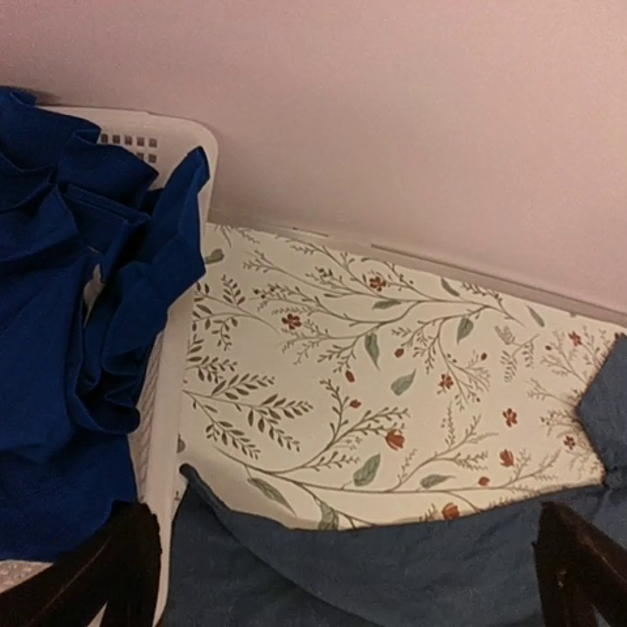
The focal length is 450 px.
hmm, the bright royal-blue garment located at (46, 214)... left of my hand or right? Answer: Left
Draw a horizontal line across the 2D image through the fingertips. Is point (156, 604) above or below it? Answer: Below
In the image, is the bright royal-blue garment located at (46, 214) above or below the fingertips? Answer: Above
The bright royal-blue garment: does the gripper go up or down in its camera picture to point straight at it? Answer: Up
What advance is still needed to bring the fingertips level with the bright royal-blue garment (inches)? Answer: 8.6 in
